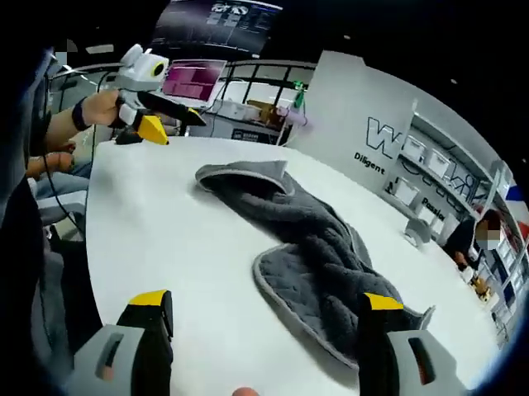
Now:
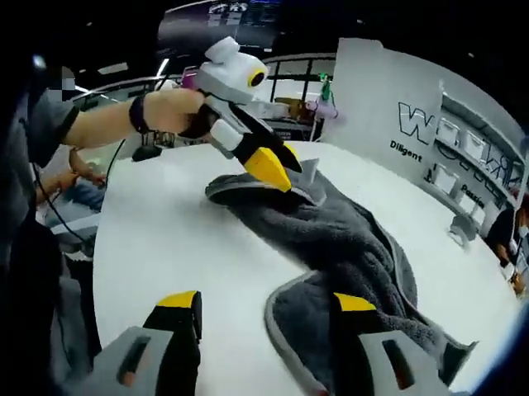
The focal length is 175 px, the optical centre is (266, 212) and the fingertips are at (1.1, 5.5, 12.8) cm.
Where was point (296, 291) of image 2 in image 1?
[275, 256]
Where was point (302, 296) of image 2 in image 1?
[280, 260]
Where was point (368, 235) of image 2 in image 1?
[330, 216]
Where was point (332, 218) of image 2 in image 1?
[301, 203]
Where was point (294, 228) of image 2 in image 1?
[271, 208]
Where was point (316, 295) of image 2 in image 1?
[292, 261]
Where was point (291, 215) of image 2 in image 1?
[267, 199]
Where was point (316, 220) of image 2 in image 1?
[289, 204]
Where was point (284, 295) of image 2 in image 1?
[266, 257]
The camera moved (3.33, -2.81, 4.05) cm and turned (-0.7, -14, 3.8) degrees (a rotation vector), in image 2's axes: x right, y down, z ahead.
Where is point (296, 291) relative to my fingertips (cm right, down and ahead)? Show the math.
In image 1: (275, 256)
Lens distortion: too large to triangulate
Estimated depth ≈ 14.9 cm
Right of the camera ≈ 2.8 cm
Down from the camera ≈ 7.4 cm
From the fingertips = (right, down, depth) − fingertips = (2.8, 7.4, 14.9) − (1.1, 5.5, 12.8) = (1.7, 1.9, 2.1) cm
Between the fingers? no
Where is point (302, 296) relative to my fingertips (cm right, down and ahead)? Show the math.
In image 1: (280, 260)
Lens distortion: too large to triangulate
Estimated depth ≈ 14.5 cm
Right of the camera ≈ 3.3 cm
Down from the camera ≈ 7.7 cm
From the fingertips = (right, down, depth) − fingertips = (3.3, 7.7, 14.5) − (1.1, 5.5, 12.8) = (2.2, 2.2, 1.7) cm
Between the fingers? no
